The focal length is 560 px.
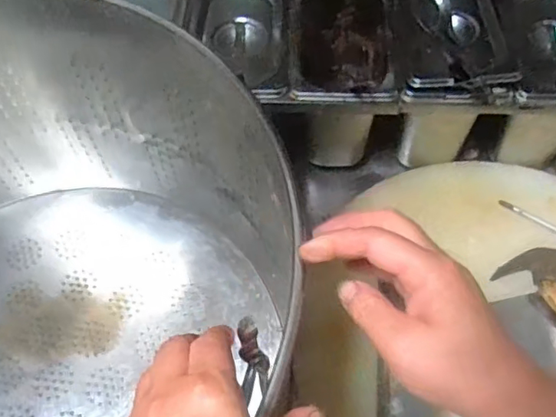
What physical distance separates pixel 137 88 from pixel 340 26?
0.281m

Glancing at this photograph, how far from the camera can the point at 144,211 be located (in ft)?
2.204

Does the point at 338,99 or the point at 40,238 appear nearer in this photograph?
the point at 338,99

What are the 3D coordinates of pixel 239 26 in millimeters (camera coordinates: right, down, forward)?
(-42, -197, 619)

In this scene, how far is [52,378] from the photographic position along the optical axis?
22.42 inches

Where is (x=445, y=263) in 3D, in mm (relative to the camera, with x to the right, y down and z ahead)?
(82, 27, 275)

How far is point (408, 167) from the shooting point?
683mm

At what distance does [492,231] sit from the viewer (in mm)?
603

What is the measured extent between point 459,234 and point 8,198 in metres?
0.537

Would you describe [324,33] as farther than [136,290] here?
Yes

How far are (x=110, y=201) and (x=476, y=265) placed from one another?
0.429m

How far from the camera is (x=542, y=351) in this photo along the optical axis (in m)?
0.555

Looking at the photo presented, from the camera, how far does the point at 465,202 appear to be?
620 millimetres

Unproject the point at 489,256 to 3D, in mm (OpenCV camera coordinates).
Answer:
(224, 51, 592)

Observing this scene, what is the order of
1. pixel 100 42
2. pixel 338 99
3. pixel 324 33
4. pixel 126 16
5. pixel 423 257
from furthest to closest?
pixel 324 33
pixel 338 99
pixel 100 42
pixel 126 16
pixel 423 257

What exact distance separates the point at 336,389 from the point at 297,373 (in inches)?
1.58

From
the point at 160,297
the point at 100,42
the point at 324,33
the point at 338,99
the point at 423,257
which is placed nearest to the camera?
the point at 423,257

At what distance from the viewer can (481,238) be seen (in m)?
0.597

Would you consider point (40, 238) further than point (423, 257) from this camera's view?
Yes

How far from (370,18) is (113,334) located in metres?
0.460

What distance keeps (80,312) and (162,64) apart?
0.997 ft

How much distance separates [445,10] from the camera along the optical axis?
605 mm

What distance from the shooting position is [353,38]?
2.242ft
